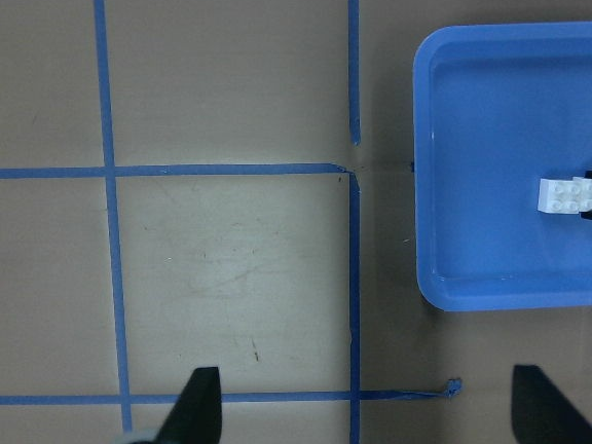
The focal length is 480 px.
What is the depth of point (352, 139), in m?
0.466
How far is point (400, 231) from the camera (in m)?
0.479
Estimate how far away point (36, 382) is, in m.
0.495
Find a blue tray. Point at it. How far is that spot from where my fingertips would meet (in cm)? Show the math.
Where the fingertips would meet: at (368, 371), depth: about 16.0 cm
Blue tray: at (521, 103), depth: about 46.4 cm
Ahead = object depth - fingertip depth = 46.4 - 16.0 = 30.4 cm
Right of the fingertips: about 17.3 cm
Down from the fingertips: about -15.2 cm
Distance = sqrt(ahead^2 + right^2 + down^2) = sqrt(30.4^2 + 17.3^2 + (-15.2)^2) = 38.1 cm
